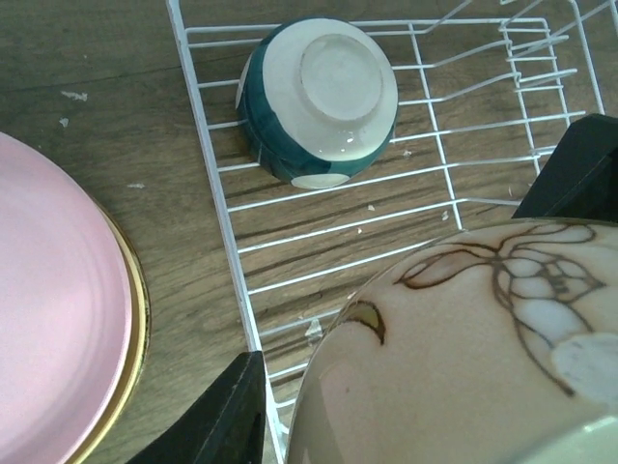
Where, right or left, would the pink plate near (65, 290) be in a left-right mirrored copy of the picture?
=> right
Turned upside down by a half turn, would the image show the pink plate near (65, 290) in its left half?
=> no
